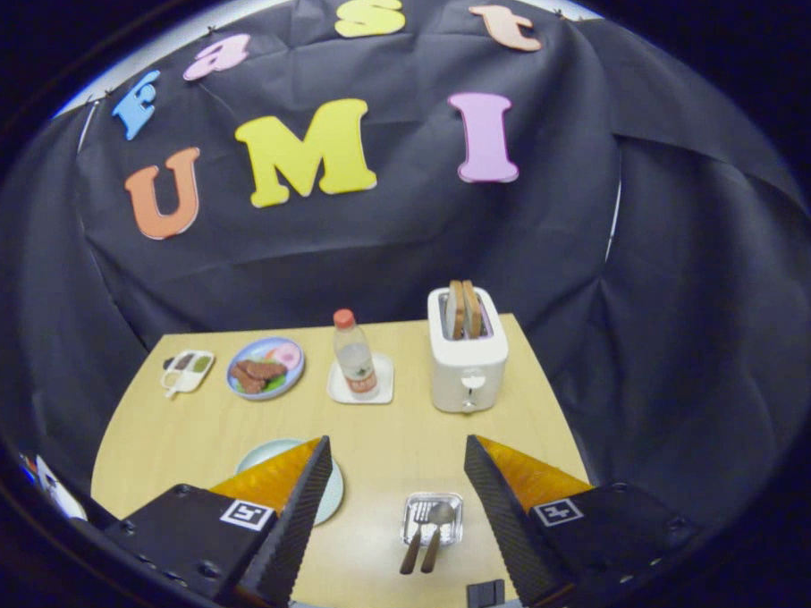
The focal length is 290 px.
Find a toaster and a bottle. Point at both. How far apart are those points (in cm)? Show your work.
Toaster: at (468, 357), depth ≈ 41.0 cm
Bottle: at (352, 350), depth ≈ 45.1 cm
Offset across the image ≈ 17.4 cm
Depth offset = 45.1 - 41.0 = 4.1 cm
Total distance = sqrt(offset across the image^2 + depth offset^2) = sqrt(17.4^2 + 4.1^2) = 17.9 cm
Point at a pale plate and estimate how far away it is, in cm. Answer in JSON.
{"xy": [266, 451], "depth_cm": 42.4}
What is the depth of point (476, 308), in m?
0.447
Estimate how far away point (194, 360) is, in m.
0.646
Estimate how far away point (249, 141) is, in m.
0.508
